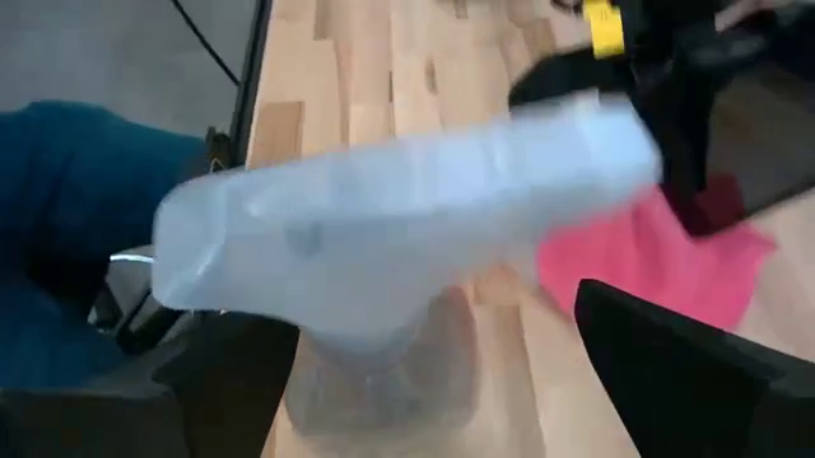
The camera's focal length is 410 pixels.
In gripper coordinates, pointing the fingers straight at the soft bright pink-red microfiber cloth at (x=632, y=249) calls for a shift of 16.9 centimetres right and 7.3 centimetres down.
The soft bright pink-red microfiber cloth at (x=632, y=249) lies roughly 27.4 centimetres from the fingertips.
